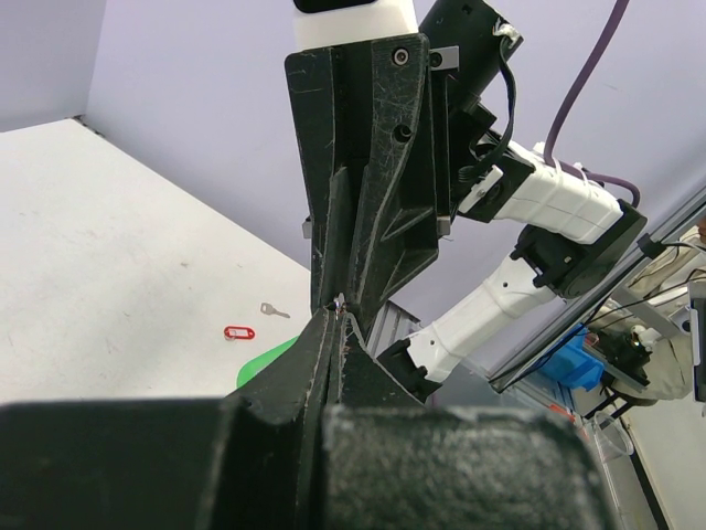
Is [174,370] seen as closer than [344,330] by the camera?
No

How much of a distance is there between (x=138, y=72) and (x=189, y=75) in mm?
110

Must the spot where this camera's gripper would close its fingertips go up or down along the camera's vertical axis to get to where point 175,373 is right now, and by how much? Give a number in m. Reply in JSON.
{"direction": "down", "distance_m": 0.117}

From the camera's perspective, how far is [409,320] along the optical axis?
932 millimetres

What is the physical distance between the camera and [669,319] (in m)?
0.793

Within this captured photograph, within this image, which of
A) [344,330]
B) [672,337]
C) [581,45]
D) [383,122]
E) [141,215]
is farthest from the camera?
[672,337]

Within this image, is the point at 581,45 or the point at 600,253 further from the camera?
the point at 581,45

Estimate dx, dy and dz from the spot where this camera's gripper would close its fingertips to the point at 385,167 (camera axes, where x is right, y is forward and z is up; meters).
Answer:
(0.019, 0.024, 0.058)

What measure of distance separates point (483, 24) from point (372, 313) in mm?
188

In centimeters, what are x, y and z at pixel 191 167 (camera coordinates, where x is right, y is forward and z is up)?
(-32.9, 89.1, 21.2)

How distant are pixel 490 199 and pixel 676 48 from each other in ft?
1.741

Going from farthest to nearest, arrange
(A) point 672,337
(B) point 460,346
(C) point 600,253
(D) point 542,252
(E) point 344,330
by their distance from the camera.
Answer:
(A) point 672,337 → (B) point 460,346 → (D) point 542,252 → (C) point 600,253 → (E) point 344,330

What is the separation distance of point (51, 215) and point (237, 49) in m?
0.418

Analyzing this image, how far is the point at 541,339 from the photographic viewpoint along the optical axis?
83.7cm

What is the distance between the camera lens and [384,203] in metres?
0.170

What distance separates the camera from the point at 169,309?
2.077 ft

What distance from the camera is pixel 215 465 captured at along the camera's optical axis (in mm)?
34

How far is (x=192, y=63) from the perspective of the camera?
2.619ft

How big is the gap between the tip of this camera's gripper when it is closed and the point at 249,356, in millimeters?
526

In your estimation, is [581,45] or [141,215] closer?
[581,45]

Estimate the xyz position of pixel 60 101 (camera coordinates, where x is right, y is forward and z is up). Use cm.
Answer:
(-55.9, 82.4, 32.5)

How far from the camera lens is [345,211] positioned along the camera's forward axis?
0.178 m

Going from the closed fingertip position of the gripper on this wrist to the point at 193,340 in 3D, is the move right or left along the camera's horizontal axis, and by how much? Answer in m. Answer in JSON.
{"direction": "left", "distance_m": 0.218}

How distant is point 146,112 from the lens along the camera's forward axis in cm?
86.2

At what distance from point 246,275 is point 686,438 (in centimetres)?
270.2

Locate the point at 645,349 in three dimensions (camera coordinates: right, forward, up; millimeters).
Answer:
(934, 1357, -251)

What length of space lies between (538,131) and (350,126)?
0.607 metres
